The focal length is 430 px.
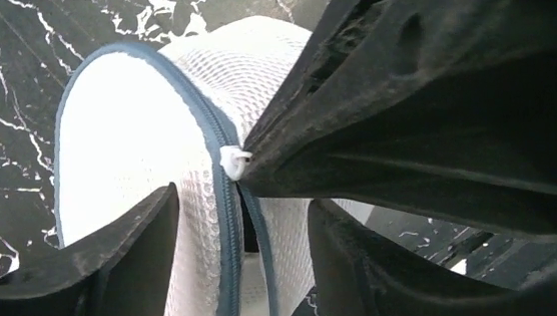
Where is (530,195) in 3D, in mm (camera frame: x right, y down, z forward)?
(54, 8, 97)

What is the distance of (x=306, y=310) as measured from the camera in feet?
1.098

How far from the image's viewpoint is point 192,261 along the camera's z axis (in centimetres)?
13.3

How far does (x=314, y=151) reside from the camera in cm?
10.1

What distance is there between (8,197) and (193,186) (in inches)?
10.04

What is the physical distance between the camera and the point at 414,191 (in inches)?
4.30

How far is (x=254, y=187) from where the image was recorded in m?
0.121

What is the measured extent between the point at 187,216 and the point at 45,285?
0.232 feet

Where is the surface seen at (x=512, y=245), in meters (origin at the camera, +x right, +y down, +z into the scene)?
(0.173, 0.064, 0.335)

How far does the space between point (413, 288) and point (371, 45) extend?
39 mm

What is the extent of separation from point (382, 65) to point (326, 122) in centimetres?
2.0

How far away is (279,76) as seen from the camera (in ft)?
0.530

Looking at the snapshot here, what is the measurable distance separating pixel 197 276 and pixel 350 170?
0.191 ft

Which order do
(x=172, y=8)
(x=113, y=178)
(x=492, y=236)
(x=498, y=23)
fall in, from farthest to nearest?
(x=492, y=236) > (x=172, y=8) > (x=113, y=178) > (x=498, y=23)

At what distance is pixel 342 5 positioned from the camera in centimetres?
8.9

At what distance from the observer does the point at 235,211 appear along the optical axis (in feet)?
0.411

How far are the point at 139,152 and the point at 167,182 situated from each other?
22 mm

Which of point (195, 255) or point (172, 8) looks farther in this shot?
point (172, 8)

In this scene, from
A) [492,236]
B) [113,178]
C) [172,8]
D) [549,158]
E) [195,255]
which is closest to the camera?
[549,158]

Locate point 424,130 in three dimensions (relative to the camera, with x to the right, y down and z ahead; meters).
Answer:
(0.030, -0.006, 0.091)

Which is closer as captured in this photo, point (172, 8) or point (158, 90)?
point (158, 90)

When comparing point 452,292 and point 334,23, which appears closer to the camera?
point 452,292

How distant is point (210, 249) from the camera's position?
0.127 m
